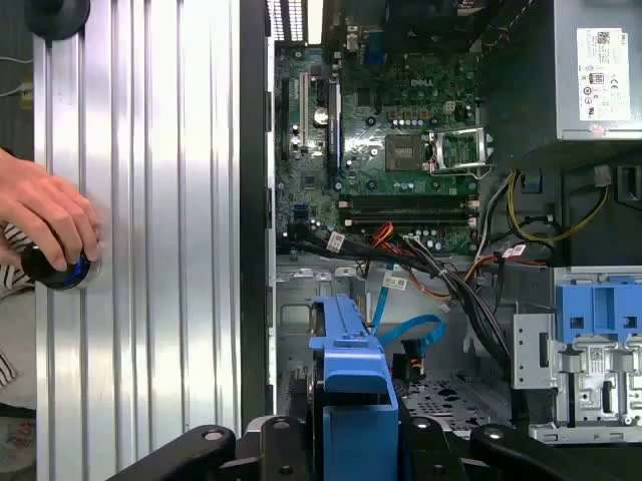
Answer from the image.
Is the spot at (144, 80) less than 20 centimeters from the camera? (yes/no)
No
What's the distance from my viewpoint to the spot at (469, 266) in cm?
46.6 centimeters.
depth of the spot at (511, 430)
Measure in cm.
The spot at (511, 430) sits about 11.0 centimeters away.
Estimate the camera's range to the spot at (476, 98). Measure in cm.
Roughly 46.9 centimeters.
